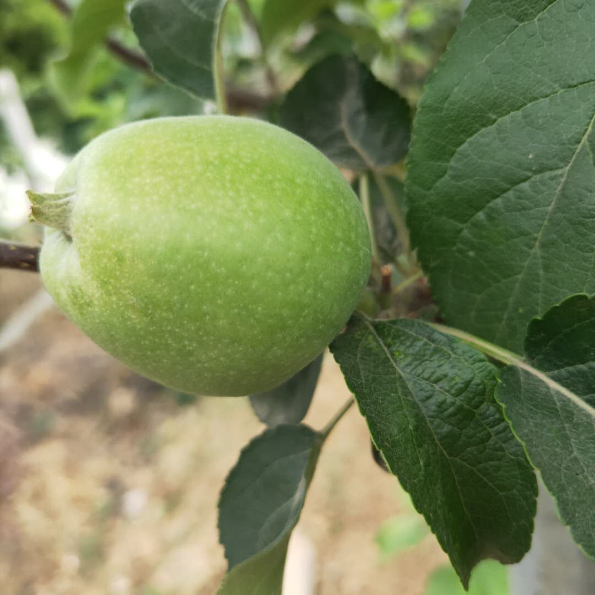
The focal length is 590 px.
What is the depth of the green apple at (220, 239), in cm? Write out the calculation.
Edges: (40, 255), (370, 255)
True size ~ 5.3 cm
Size in pixels = 370 - 40 = 330 px
Depth = focal length * true size / size in pixels = 590 * 5.3 / 330 = 9.5 cm
